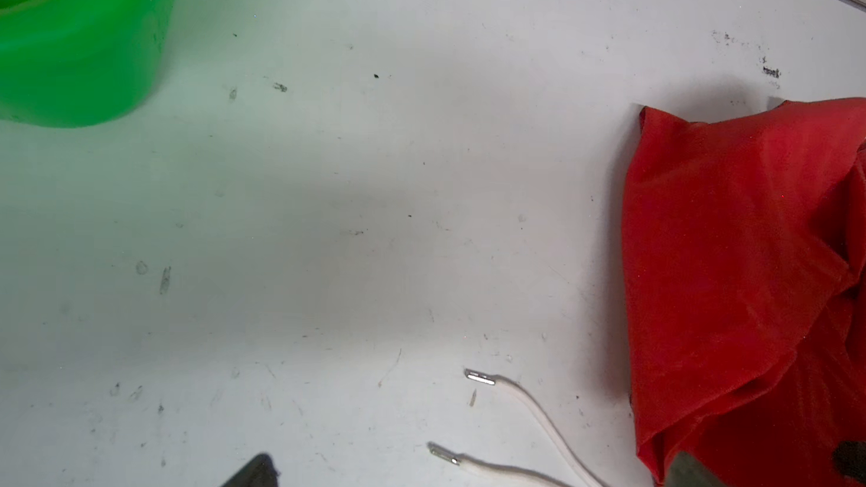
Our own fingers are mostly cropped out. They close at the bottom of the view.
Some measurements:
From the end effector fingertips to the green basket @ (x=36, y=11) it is 0.16 m.
